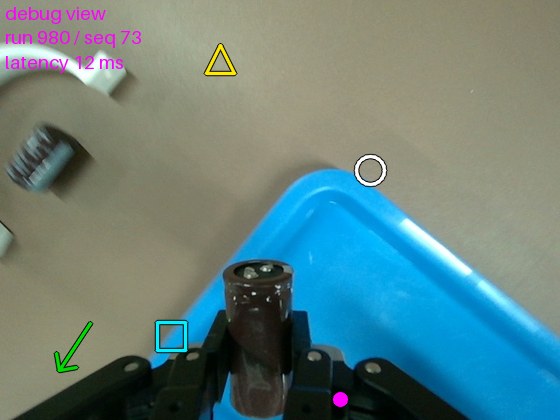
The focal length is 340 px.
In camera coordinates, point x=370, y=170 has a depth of ten inches.
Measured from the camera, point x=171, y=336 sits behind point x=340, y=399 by six inches.
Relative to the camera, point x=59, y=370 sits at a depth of twelve inches.
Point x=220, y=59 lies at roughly ten inches from the camera.
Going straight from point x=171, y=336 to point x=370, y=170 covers eight inches.
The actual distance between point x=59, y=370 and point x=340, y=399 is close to twelve inches.
